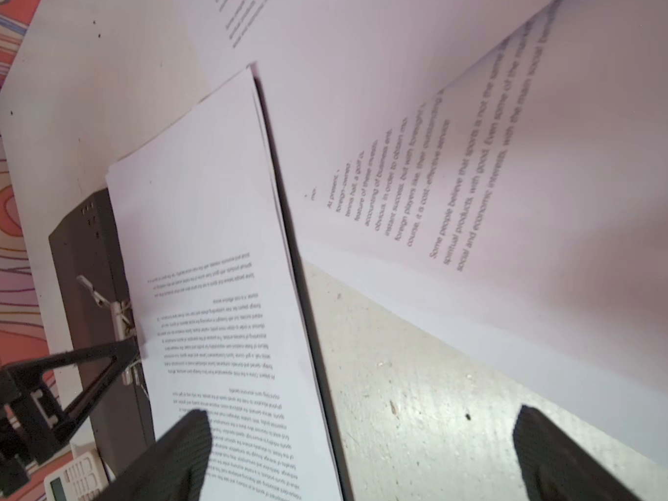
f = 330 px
Next: the point at (408, 273) or the point at (278, 317), which is closer to the camera? -> point at (408, 273)
What's the distance to the point at (192, 196) from the camera position? I need it in centimetres. -> 26.1
Which is nearer to the camera, would you say: the point at (58, 283) or the point at (436, 282)? -> point at (436, 282)
What's the distance between the point at (58, 283) and the point at (408, 273)? I need it in centimetres. -> 53.6
Out of the point at (35, 232) and the point at (428, 422), which is closer in? -> point at (428, 422)
Between the point at (428, 422) and the point at (35, 232), what's the distance? I need it in centimetres. -> 65.6
